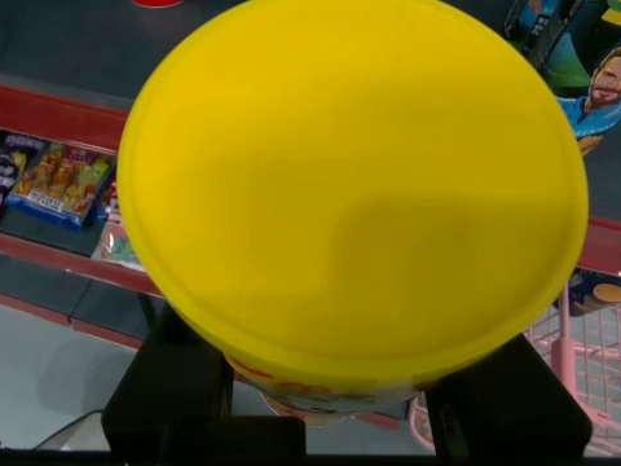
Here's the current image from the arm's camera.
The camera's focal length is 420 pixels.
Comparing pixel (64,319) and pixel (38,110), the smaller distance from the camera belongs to pixel (38,110).
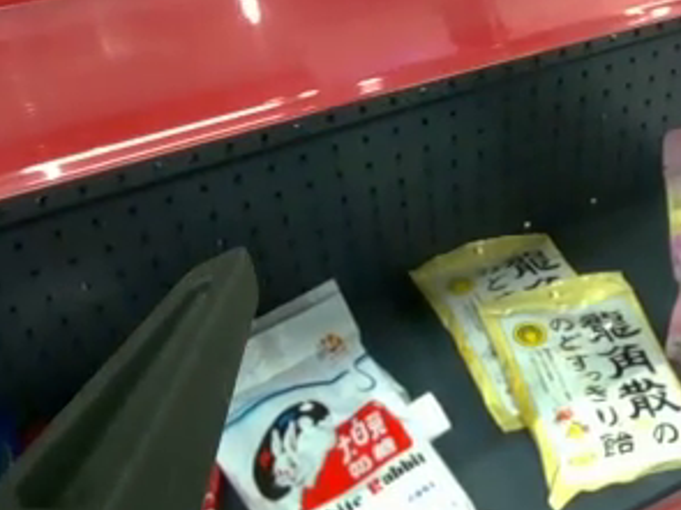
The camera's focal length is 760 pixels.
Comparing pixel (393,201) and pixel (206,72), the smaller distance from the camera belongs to pixel (206,72).
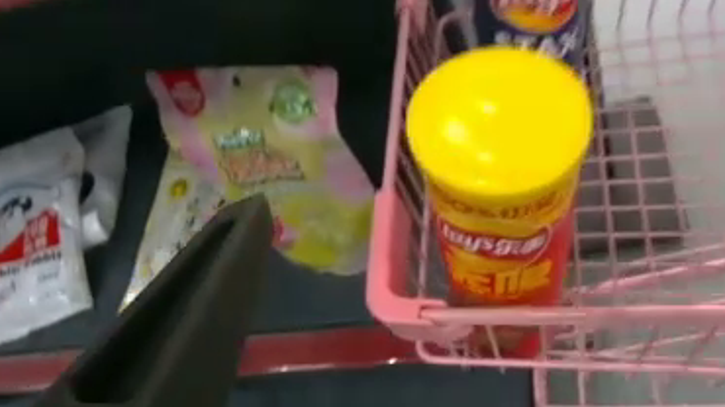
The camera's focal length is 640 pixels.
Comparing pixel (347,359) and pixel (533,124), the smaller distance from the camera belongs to pixel (533,124).
